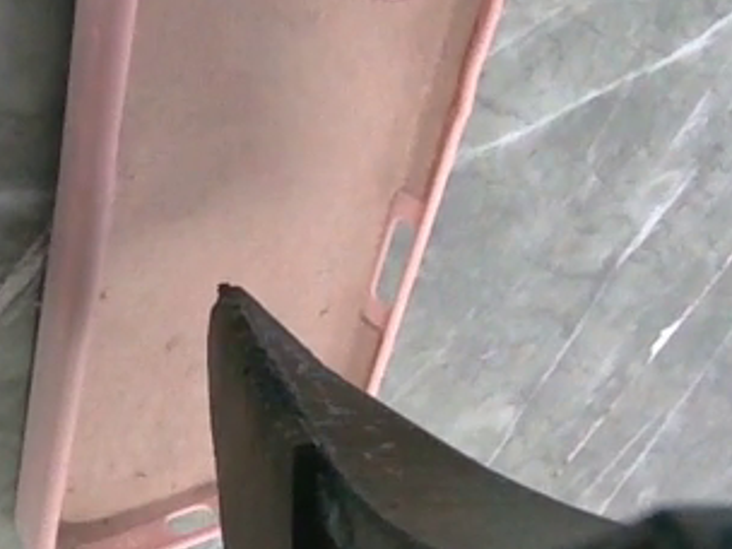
Q: Please tell me the depth of pixel (668, 237) as seen from the camera. Tell me briefly.
A: From the viewpoint of this photo, pixel (668, 237) is 30.9 cm away.
Q: Please tell me the depth of pixel (651, 131) as seen from the camera. Tell me briefly.
A: From the viewpoint of this photo, pixel (651, 131) is 27.0 cm away.
Q: Please tell me the depth of pixel (220, 107) as seen from the camera. Tell me briefly.
A: From the viewpoint of this photo, pixel (220, 107) is 16.1 cm away.
